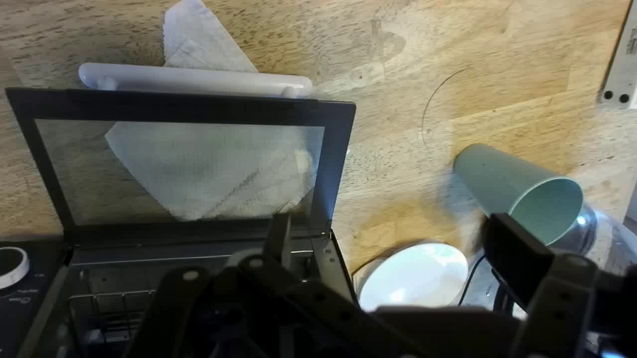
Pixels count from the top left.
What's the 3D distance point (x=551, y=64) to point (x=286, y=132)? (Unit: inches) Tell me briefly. Looks like 13.1 inches.
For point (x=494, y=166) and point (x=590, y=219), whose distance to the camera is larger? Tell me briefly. Point (x=590, y=219), it's more distant.
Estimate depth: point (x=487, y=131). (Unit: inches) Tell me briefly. Point (x=487, y=131) sits about 18.4 inches away.
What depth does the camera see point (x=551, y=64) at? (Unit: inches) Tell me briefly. 17.4 inches or so.
